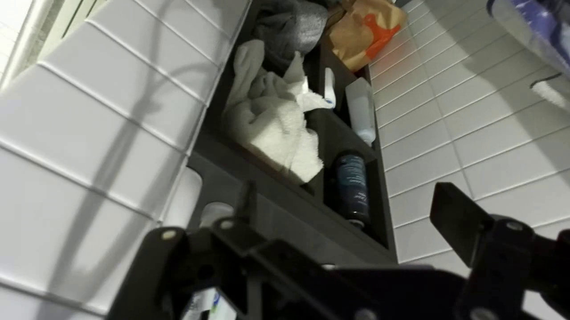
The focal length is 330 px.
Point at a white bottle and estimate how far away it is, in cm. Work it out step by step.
Location: (359, 90)
Endpoints: (349, 114), (374, 110)
Size in pixels = sqrt((374 - 349)^2 + (114 - 110)^2) = 25 px
Physical size: about 6.7 cm
Distance from the camera = focal length * physical size / size in pixels = 330 * 6.7 / 25 = 88.4 cm
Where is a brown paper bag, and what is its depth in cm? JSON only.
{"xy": [361, 34], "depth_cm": 91.5}
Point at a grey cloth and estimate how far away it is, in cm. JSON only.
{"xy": [291, 19], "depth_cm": 73.3}
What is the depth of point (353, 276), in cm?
9.1
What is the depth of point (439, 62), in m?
0.84
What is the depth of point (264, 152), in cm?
47.7
